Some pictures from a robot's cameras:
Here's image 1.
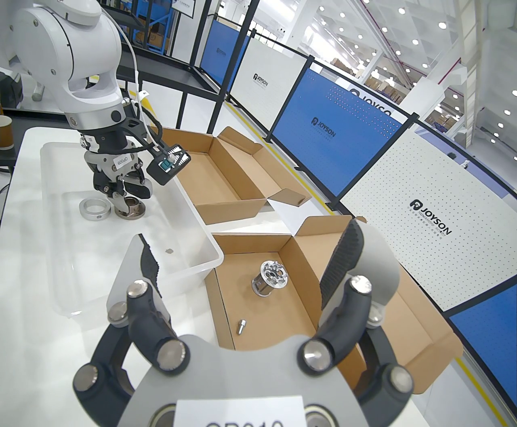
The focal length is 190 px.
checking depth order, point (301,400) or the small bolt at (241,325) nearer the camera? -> The nearer one is point (301,400).
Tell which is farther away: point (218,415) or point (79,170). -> Point (79,170) sits farther back.
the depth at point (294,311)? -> It's 37.2 cm away.
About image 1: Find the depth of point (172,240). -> It's 37.1 cm away.
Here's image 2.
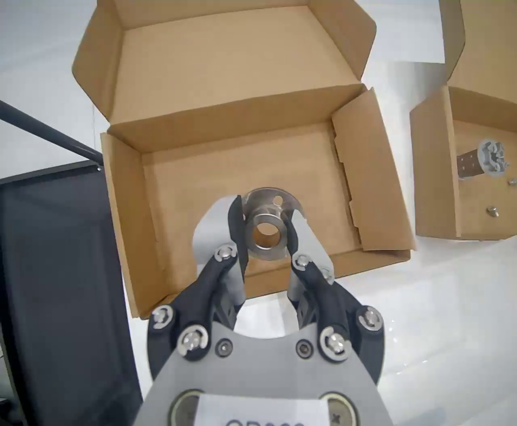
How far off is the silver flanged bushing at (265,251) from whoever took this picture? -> Somewhere near 13.2 cm.
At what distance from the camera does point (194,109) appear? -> About 21.7 cm from the camera.
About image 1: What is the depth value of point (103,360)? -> Approximately 6.3 cm.
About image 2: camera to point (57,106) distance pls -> Its depth is about 79.7 cm.
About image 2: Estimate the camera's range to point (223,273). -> I'd say 9.0 cm.
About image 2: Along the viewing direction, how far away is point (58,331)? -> I'd say 46.8 cm.
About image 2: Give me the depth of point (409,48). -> About 43.9 cm from the camera.
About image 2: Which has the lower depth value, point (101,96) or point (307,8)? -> Point (101,96).
